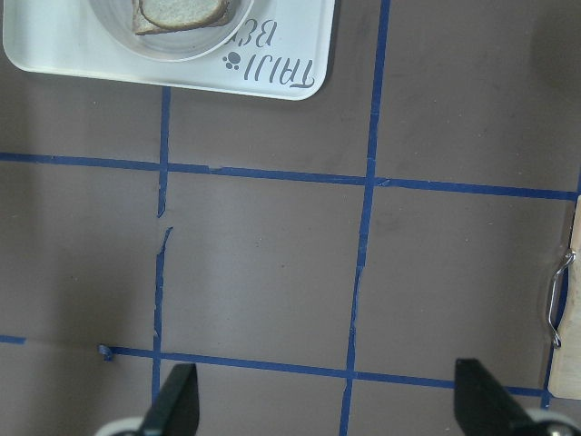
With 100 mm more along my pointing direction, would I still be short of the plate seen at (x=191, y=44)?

yes

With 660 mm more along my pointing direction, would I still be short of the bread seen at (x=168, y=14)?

no

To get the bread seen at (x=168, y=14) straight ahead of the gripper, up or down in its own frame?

up

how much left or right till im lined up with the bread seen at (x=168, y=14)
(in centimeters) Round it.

14 cm left

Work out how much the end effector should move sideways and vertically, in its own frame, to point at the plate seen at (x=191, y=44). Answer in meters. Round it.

0.13 m left and 0.23 m up

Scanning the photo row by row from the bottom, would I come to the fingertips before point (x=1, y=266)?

yes

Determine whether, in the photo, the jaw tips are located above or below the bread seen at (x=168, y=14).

below

